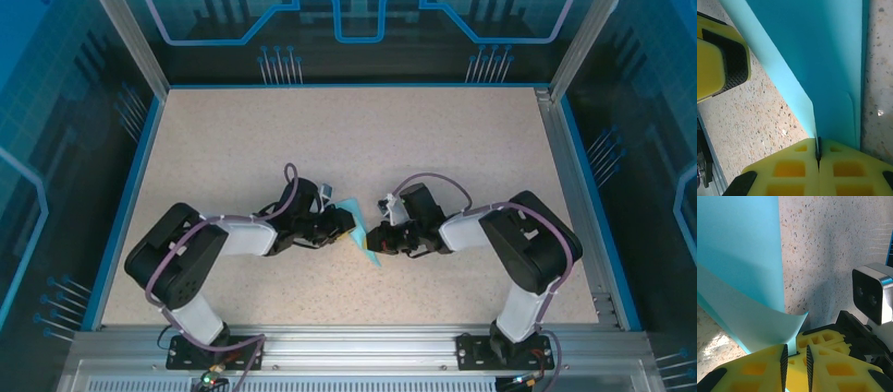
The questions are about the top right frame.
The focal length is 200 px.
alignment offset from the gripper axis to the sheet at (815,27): 0.2 cm to the left, then 5.3 cm up.
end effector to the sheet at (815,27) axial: 1.7 cm.
